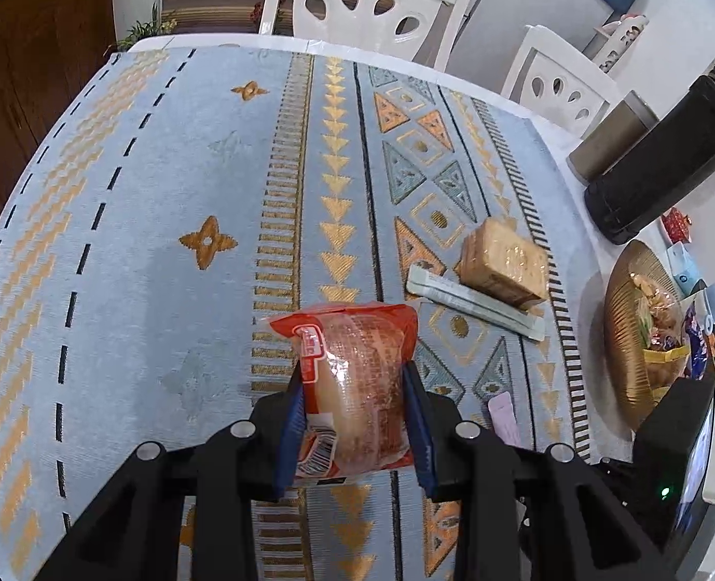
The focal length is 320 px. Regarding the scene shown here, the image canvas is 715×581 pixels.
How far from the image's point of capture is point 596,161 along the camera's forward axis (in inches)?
15.51

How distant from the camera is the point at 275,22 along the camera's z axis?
1.347 feet

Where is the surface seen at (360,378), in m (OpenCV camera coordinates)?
(0.001, 0.030, 0.107)

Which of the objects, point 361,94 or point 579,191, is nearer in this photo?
point 361,94

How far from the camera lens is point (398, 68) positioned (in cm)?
39.4

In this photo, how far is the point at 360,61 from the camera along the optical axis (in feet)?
1.230

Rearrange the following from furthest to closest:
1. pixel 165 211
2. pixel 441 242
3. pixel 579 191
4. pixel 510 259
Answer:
pixel 579 191
pixel 441 242
pixel 510 259
pixel 165 211

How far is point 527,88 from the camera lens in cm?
53.5

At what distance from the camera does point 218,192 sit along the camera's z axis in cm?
22.8

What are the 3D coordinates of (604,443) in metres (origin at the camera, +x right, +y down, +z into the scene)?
(0.266, 0.165, 0.238)

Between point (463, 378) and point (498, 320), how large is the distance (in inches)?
2.38

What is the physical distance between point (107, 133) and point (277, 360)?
11.34 inches

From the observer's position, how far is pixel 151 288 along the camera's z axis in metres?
0.184

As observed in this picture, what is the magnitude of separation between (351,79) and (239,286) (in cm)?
31.0

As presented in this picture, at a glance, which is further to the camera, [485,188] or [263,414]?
[485,188]

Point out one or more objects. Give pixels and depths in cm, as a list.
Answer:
- stick sachet (473,302): 24.6 cm

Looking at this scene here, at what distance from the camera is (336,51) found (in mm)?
374

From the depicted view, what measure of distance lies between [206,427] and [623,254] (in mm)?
407
